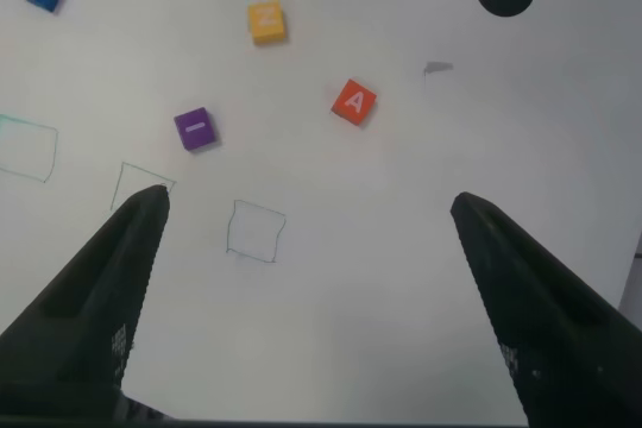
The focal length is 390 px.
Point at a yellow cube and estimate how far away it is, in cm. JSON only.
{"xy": [260, 21], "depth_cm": 34.8}
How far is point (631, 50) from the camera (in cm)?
37.6
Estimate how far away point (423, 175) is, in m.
0.370
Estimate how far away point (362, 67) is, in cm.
36.7
